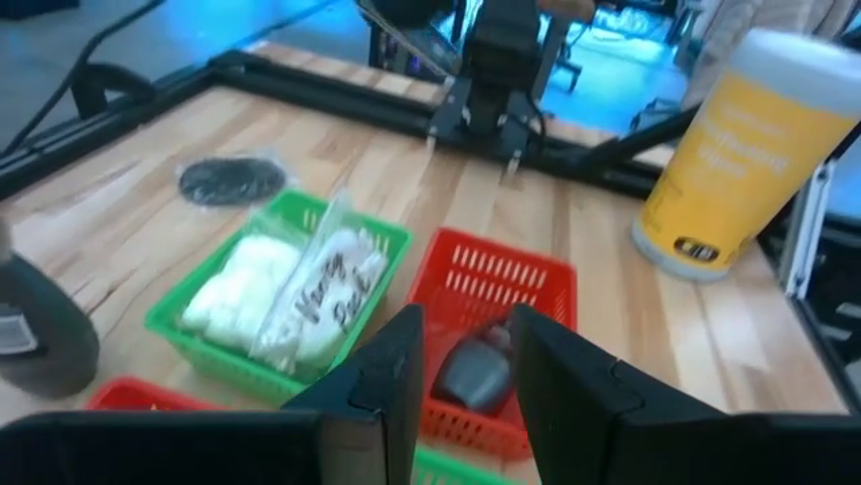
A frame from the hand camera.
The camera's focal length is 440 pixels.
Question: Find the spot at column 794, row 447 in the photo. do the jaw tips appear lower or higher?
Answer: Higher.

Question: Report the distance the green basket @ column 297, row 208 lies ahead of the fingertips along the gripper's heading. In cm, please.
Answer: 24.3 centimetres.

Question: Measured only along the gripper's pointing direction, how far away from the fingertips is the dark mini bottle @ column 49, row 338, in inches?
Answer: 3.8 inches.

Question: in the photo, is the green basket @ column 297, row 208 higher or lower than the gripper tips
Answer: Higher.

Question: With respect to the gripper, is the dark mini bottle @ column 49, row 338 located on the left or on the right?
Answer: Left.

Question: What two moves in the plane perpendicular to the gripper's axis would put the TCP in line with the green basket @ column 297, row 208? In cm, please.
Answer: Left by 12.0 centimetres / down by 3.5 centimetres.

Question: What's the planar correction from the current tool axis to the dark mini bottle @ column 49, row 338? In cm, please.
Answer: Left by 21.1 centimetres / down by 6.6 centimetres.

